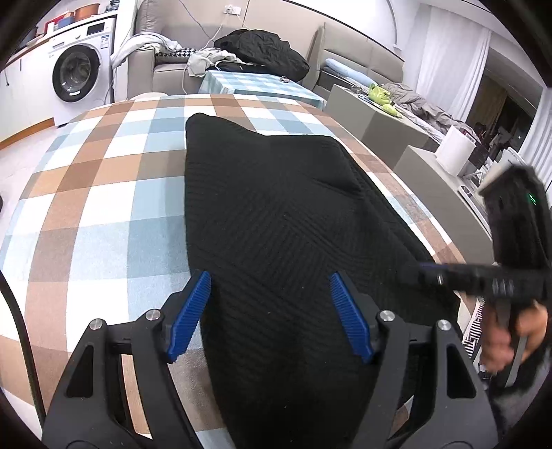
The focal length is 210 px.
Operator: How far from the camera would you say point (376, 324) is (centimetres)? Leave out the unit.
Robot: 7.0
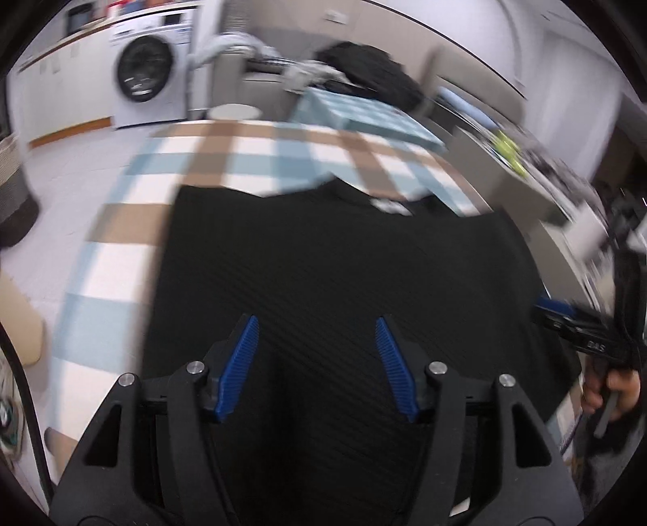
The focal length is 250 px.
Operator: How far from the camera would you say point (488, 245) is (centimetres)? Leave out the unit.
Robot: 30.0
